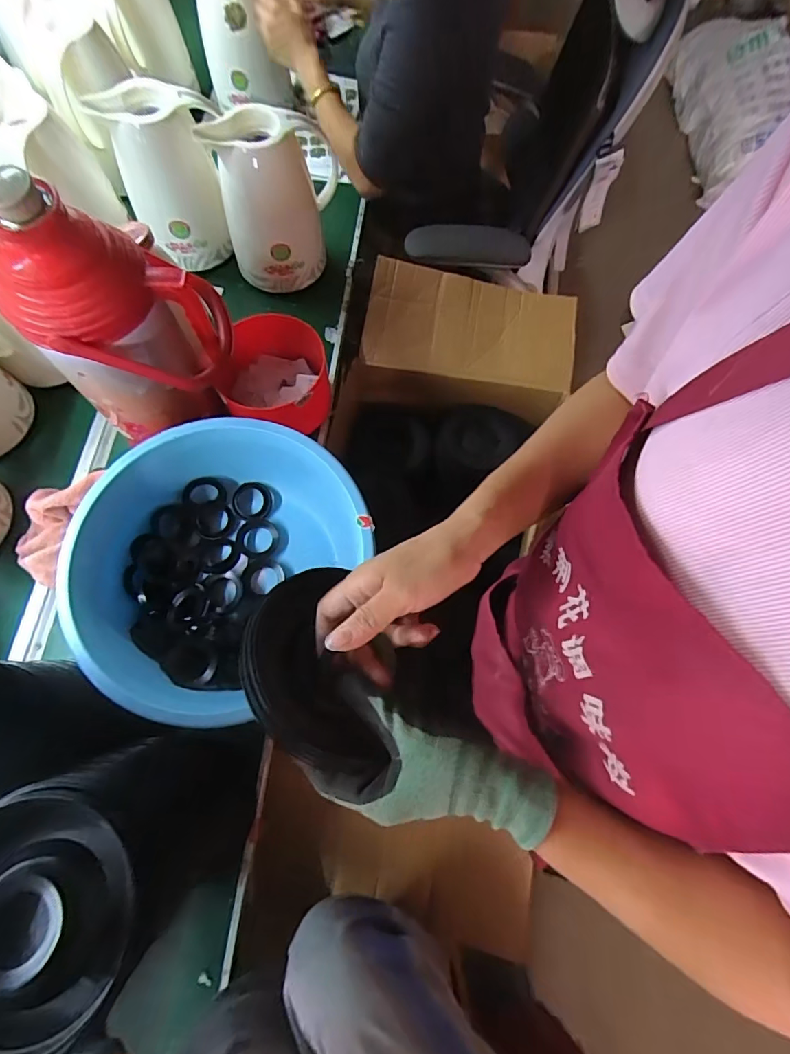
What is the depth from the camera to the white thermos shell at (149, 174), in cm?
81.2
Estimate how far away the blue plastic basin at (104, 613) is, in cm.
62.9
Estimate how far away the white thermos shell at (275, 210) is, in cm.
80.0
